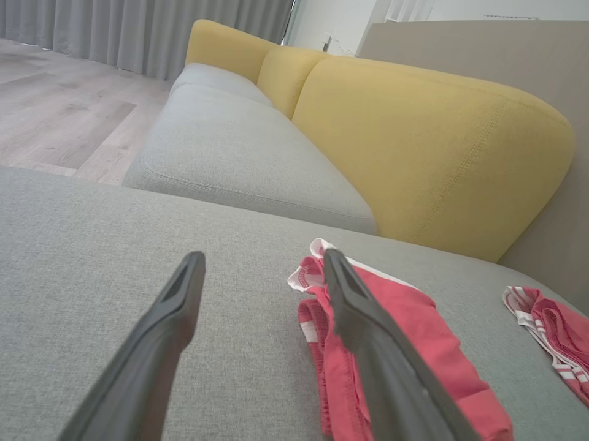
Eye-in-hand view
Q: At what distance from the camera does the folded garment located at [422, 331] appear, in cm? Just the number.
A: 24.3
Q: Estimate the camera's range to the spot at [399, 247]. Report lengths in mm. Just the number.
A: 503
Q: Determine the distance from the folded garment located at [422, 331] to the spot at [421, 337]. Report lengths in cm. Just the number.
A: 0.6
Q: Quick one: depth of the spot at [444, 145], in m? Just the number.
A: 0.661
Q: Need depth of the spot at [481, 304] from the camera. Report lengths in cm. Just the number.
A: 41.2
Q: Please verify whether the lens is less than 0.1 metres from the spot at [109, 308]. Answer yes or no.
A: no
